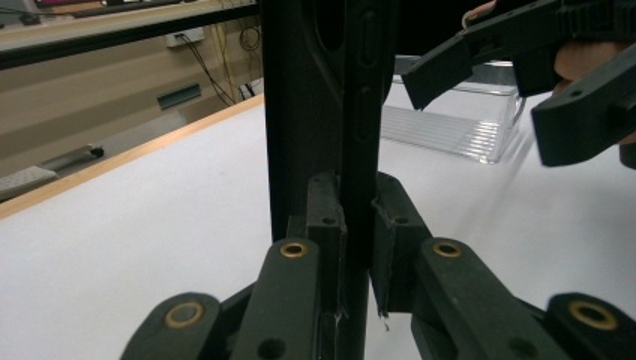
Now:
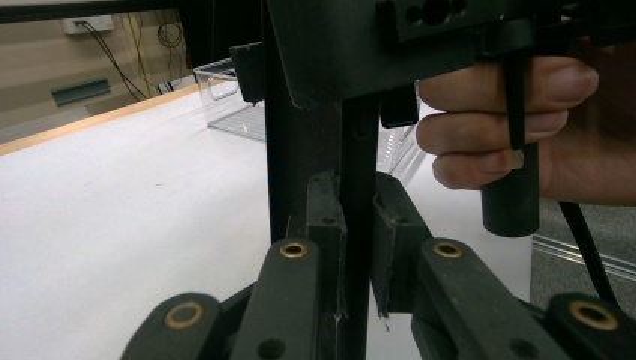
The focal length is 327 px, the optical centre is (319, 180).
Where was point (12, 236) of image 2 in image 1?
[178, 213]
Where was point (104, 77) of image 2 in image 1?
[196, 82]
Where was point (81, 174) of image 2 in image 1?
[215, 165]
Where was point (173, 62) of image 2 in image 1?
[253, 64]
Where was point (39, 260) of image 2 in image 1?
[203, 232]
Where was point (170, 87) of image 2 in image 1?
[250, 89]
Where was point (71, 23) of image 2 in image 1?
[171, 37]
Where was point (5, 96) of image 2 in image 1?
[124, 104]
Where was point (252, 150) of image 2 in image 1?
hidden
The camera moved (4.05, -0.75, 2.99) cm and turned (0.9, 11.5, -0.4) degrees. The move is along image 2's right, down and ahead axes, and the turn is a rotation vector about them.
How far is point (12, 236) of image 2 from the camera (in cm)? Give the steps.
Same point in image 1: (178, 213)
Lens distortion: small
With the camera's turn undone = (178, 213) rotated by (-0.9, -11.5, 0.4) degrees = (91, 221)
Parallax in x = 91 - 12 = 79 px
Pixels from centre = 91 - 319 = -228 px
Depth = (focal length × move right - pixels from centre × move ahead) / parallax = (327 × 4.05 - (-228) × 2.99) / 79 = (1324.35 - (-681.72)) / 79 = 2006.07 / 79 = 25.4 cm
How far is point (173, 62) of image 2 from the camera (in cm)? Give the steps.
Same point in image 1: (253, 64)
Lens distortion: small
With the camera's turn undone = (253, 64) rotated by (-0.9, -11.5, 0.4) degrees = (182, 62)
Parallax in x = 182 - 173 = 9 px, too small to triangulate
Depth by eye ≈ 162.0 cm
